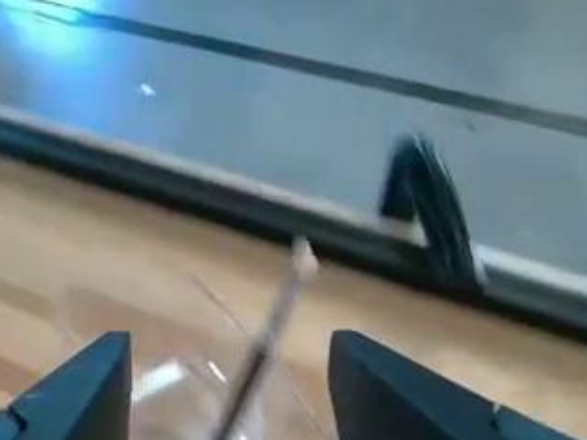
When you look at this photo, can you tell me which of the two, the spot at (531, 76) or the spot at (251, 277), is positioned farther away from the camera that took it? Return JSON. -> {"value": "spot at (531, 76)"}
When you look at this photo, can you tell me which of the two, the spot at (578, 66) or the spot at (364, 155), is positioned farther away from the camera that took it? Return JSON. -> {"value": "spot at (578, 66)"}
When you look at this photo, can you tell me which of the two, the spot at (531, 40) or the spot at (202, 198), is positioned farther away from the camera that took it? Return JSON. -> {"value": "spot at (531, 40)"}
